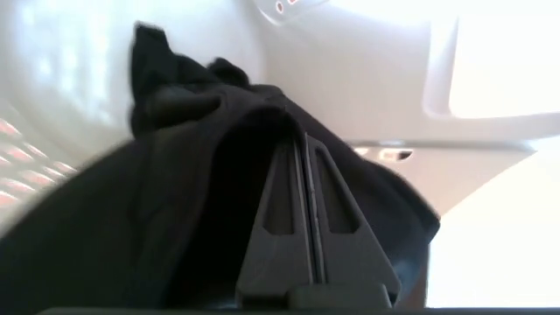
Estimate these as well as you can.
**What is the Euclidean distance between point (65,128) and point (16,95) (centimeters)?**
5 centimeters

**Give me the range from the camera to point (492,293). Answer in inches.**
17 inches

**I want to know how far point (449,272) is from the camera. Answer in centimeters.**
51 centimeters

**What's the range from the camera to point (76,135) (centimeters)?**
35 centimeters

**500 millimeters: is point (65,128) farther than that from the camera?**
nope

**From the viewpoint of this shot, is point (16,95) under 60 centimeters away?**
yep

